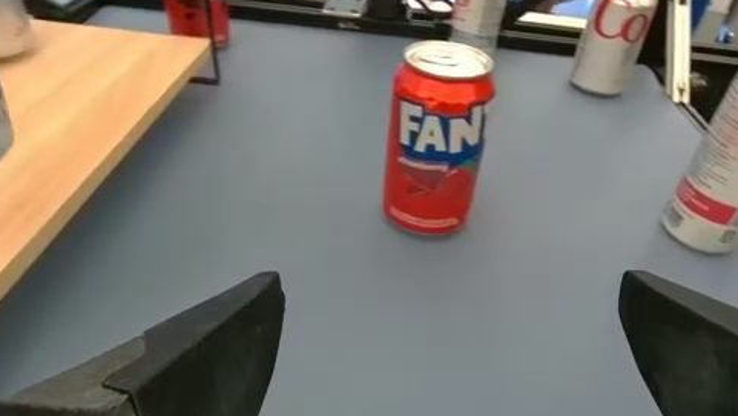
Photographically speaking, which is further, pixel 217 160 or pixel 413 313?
pixel 217 160

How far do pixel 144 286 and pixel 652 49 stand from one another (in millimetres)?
756

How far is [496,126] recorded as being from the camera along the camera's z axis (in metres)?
0.533

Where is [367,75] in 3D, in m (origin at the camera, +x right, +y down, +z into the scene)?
(-0.001, -0.163, 0.618)

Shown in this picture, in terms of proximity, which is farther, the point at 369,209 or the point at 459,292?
the point at 369,209

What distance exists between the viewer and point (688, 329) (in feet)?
0.262

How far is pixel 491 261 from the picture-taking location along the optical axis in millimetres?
364

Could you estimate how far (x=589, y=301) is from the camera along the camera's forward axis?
13.33 inches

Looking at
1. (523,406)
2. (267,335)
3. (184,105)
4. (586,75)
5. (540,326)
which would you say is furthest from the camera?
(586,75)

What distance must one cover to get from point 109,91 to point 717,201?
48.8 centimetres

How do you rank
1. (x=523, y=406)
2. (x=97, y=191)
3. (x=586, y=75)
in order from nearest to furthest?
(x=523, y=406), (x=97, y=191), (x=586, y=75)

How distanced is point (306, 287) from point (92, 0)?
0.594 metres

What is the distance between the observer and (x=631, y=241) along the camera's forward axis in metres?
0.394

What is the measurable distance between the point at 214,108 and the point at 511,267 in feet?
1.104

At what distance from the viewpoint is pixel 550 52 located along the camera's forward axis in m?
0.741

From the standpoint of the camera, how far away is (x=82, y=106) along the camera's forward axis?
1.291ft

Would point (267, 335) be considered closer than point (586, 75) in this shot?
Yes

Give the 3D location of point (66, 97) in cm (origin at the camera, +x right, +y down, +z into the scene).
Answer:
(-23.4, -8.6, 40.3)

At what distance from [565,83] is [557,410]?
505 mm

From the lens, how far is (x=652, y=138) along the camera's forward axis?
550 mm

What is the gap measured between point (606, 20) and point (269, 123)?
416 millimetres

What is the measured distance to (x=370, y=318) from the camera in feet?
1.036

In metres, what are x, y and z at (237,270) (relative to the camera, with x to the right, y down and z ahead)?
(-0.087, 0.042, 0.339)
